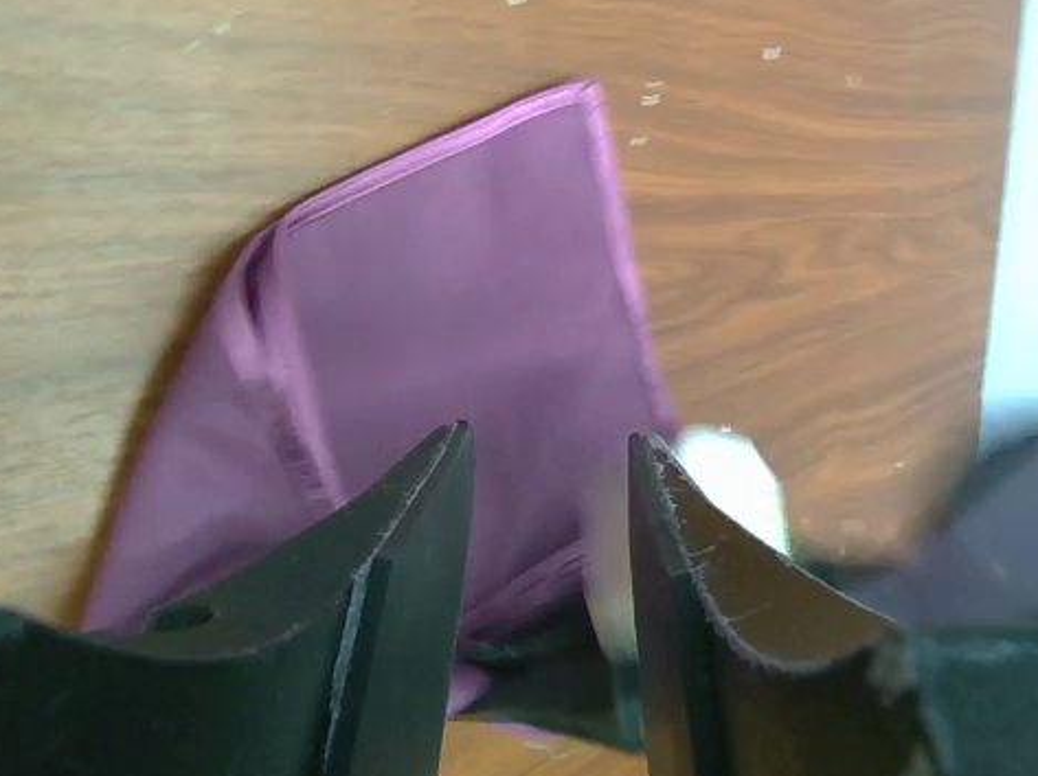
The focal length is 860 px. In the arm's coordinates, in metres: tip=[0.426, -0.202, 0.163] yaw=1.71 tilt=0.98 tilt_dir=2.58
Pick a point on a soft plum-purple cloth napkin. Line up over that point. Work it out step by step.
Soft plum-purple cloth napkin: at (457, 283)
Where the gripper would land: (216, 332)
Offset right in the image ≈ 0.088 m
Offset up in the image ≈ 0.006 m
Image right, in the arm's axes = (cos(yaw), sin(yaw)) = (cos(1.71), sin(1.71)) = (-0.139, 0.990)
Image up, in the arm's axes = (-sin(yaw), cos(yaw)) = (-0.990, -0.139)
Move = offset right * image right + offset up * image up = 0.088 * (-0.139, 0.990) + 0.006 * (-0.990, -0.139) = (-0.018, 0.086) m
Target = tip + move = (0.426, -0.202) + (-0.018, 0.086) = (0.408, -0.116) m
Length of the move = sqrt((-0.018)^2 + 0.086^2) = 0.088 m
Lined up already (within 0.02 m)? 0.088 >= 0.02, so no
